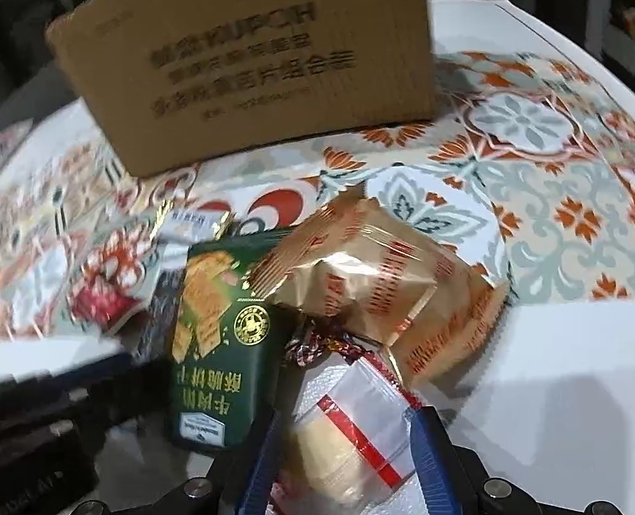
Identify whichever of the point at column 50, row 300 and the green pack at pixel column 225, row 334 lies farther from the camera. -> the point at column 50, row 300
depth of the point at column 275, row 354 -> 0.128 m
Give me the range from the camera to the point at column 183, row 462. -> 0.130 m
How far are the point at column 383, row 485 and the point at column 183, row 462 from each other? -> 0.081 m
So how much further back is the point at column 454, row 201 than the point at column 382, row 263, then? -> 0.065 m
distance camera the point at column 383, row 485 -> 0.105 m
